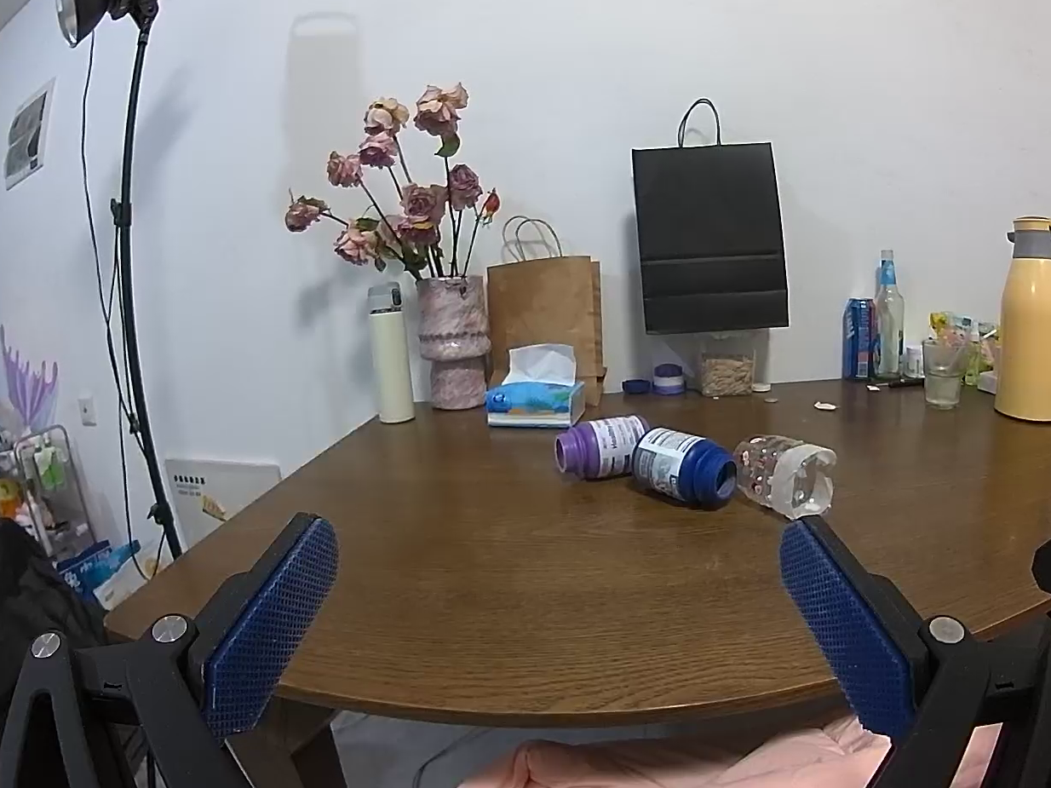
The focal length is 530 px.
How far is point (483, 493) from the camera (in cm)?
54.6
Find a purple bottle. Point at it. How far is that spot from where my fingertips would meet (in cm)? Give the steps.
Where the fingertips would meet: at (554, 503), depth ~ 13.1 cm
Purple bottle: at (602, 447), depth ~ 54.8 cm
Forward = object depth - fingertip depth = 54.8 - 13.1 = 41.7 cm
Right of the fingertips ~ 5.0 cm
Down from the fingertips ~ 5.1 cm
Distance = sqrt(forward**2 + right**2 + down**2) = sqrt(41.7**2 + 5.0**2 + 5.1**2) = 42.3 cm
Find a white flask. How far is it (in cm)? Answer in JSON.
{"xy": [391, 356], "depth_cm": 84.5}
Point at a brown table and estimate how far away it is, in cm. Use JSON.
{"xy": [476, 573], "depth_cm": 38.5}
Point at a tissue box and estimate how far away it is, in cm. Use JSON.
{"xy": [536, 403], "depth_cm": 77.5}
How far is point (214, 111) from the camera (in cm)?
96.9
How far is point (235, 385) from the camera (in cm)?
107.5
